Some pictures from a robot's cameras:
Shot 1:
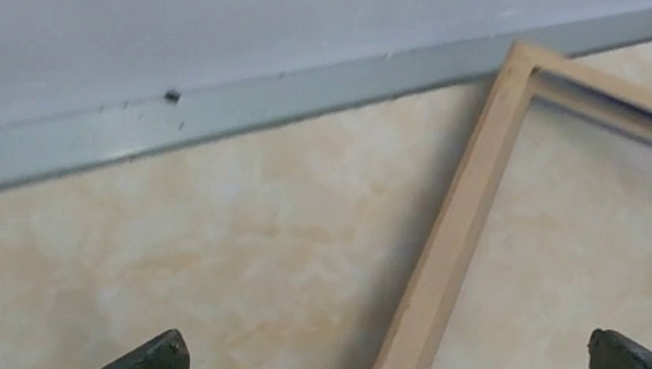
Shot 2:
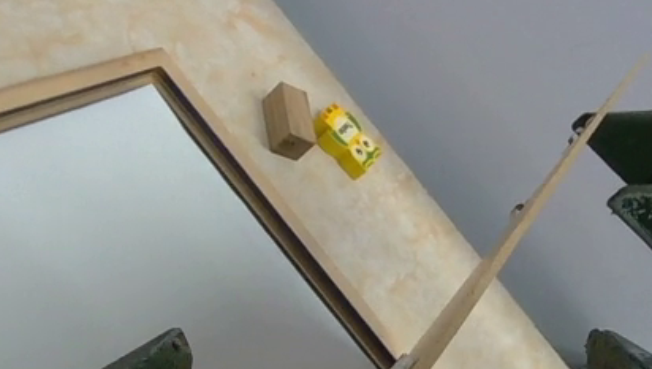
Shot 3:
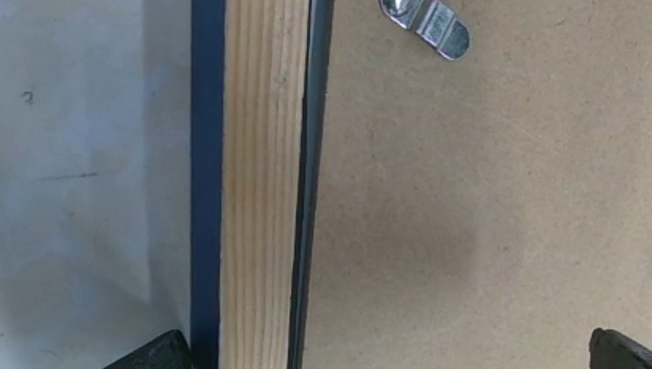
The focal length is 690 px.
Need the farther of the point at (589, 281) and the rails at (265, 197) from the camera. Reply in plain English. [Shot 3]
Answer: That's the point at (589, 281).
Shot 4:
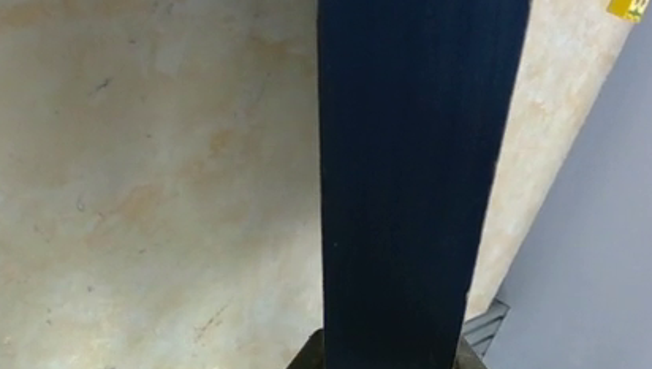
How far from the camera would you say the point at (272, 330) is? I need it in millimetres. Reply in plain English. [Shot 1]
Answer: Depth: 251 mm.
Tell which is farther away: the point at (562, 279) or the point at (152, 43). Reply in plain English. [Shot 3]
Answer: That's the point at (562, 279).
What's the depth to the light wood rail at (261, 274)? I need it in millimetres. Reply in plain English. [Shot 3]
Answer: Estimated at 145 mm.
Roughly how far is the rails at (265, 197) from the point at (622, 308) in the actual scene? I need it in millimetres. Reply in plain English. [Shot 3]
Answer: Close to 133 mm.
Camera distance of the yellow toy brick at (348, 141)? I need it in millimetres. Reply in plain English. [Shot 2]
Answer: Somewhere near 669 mm.
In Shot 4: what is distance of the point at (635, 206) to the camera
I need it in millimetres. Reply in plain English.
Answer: The depth is 758 mm.
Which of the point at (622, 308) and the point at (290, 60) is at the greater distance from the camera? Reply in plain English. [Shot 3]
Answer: The point at (622, 308) is further.
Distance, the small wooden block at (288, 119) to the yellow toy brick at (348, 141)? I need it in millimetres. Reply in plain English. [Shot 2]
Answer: Around 80 mm.
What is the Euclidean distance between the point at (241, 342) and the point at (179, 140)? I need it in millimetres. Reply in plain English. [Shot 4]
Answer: I'd say 168 mm.
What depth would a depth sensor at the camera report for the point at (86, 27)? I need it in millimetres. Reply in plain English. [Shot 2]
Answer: Roughly 556 mm from the viewpoint.
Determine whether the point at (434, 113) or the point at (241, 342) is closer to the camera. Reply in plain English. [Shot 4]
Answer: Looks like the point at (434, 113).
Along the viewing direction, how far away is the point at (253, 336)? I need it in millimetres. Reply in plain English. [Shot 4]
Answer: Roughly 443 mm.
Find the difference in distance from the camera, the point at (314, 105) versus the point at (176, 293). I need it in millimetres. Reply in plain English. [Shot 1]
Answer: That's about 74 mm.
